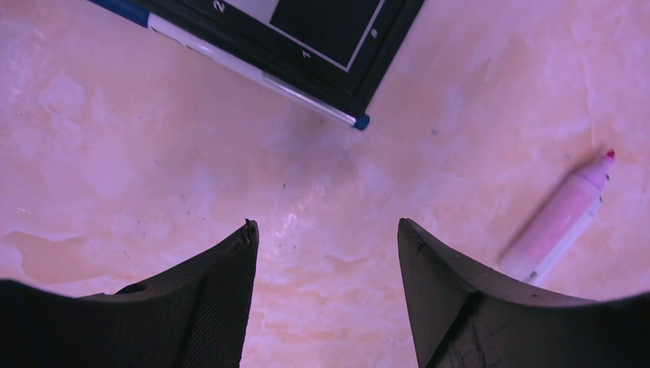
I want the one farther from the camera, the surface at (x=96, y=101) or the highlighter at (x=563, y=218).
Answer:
the highlighter at (x=563, y=218)
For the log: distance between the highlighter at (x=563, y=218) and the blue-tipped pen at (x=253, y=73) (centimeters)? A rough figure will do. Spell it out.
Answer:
twenty-one centimetres
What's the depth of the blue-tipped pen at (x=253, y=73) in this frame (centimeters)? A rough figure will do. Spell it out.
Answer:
thirteen centimetres
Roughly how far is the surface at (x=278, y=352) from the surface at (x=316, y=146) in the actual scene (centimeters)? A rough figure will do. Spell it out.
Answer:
fourteen centimetres
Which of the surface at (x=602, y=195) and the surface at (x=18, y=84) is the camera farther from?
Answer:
the surface at (x=602, y=195)
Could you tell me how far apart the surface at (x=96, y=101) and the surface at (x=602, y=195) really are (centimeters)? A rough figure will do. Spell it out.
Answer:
thirty-one centimetres
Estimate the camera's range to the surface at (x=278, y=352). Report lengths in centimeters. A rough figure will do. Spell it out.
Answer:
twenty-two centimetres
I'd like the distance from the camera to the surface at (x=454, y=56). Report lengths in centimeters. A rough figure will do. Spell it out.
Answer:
seventeen centimetres
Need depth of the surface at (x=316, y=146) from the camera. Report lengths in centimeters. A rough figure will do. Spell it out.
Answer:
seventeen centimetres
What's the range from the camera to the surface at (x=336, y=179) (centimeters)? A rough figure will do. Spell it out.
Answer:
eighteen centimetres
